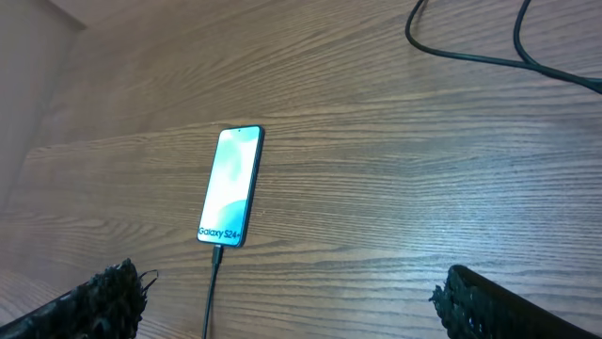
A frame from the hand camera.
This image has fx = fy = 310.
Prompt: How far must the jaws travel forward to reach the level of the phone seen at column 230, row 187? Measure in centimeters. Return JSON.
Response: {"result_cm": 27.7}

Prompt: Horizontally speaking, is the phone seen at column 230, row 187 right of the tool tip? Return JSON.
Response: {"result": false}

